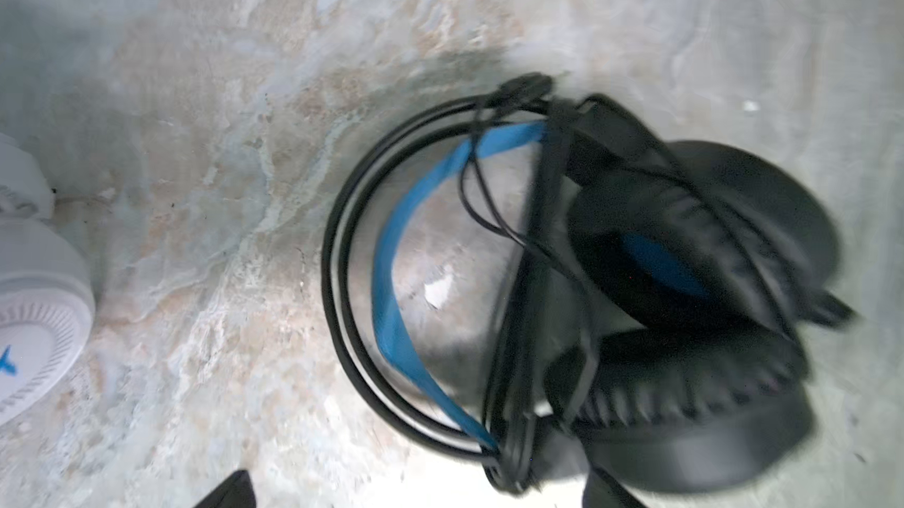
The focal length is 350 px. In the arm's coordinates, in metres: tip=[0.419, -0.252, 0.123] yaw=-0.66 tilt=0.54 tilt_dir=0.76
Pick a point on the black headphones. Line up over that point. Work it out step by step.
Black headphones: pixel (703, 239)
Where the gripper would land: (397, 393)
Gap right in the image ≈ 0.115 m
Gap up in the image ≈ 0.068 m
Image right, in the arm's axes = (cos(yaw), sin(yaw)) = (cos(-0.66), sin(-0.66)) = (0.790, -0.613)
Image up, in the arm's axes = (-sin(yaw), cos(yaw)) = (0.613, 0.790)
Move = gap right × image right + gap up × image up = 0.115 × (0.790, -0.613) + 0.068 × (0.613, 0.790) = (0.133, -0.017) m
Target = tip + move = (0.419, -0.252) + (0.133, -0.017) = (0.552, -0.269) m
Distance to move = √(0.133² + (-0.017)²) = 0.134 m
Lined up to begin with (within 0.02 m)? 0.134 ≥ 0.02, so no
